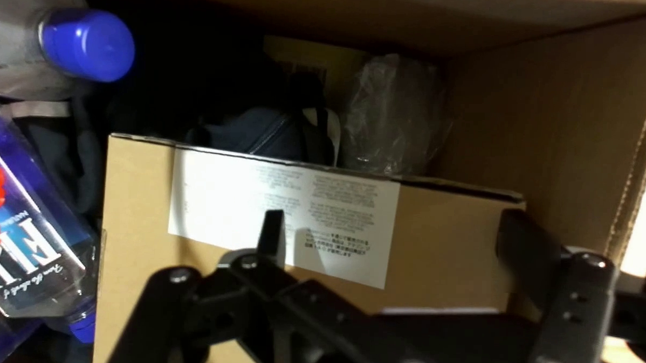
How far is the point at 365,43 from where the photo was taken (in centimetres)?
26.6

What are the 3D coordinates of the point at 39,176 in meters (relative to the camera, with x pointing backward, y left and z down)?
(-0.245, 0.176, -0.003)

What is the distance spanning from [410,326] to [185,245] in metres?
0.14

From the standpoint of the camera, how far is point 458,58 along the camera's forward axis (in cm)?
26.0

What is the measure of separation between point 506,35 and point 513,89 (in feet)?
0.09

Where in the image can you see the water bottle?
(27, 244)

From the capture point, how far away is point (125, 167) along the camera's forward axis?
0.671 feet

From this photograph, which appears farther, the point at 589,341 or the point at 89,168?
the point at 89,168

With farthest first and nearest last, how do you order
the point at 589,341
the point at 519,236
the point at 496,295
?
1. the point at 496,295
2. the point at 519,236
3. the point at 589,341

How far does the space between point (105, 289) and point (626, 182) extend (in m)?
0.24

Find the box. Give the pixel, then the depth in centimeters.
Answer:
(447, 234), 16.7 centimeters

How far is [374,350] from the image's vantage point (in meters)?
0.07

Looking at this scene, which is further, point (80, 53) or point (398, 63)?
point (398, 63)

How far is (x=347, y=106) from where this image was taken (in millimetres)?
271

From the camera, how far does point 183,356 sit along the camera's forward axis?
0.291ft

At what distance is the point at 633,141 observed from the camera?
0.13 meters

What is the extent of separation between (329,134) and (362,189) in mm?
99

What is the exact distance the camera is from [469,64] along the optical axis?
24.6 centimetres

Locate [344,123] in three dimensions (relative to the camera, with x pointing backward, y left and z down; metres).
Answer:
(-0.269, -0.015, -0.040)
